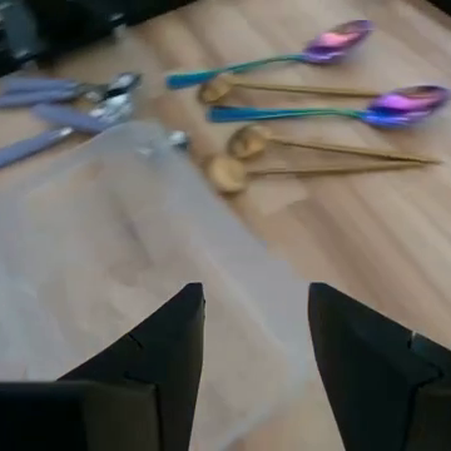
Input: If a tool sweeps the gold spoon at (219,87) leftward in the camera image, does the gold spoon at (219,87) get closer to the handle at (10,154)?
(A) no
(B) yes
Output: (B) yes
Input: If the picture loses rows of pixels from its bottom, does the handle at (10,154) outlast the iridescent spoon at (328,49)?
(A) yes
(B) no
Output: (B) no
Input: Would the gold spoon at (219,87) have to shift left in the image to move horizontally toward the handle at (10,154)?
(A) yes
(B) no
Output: (A) yes
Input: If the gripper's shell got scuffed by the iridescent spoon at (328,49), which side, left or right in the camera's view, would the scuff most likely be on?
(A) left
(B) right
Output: (B) right
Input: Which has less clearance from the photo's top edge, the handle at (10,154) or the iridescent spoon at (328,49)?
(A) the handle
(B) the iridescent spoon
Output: (B) the iridescent spoon
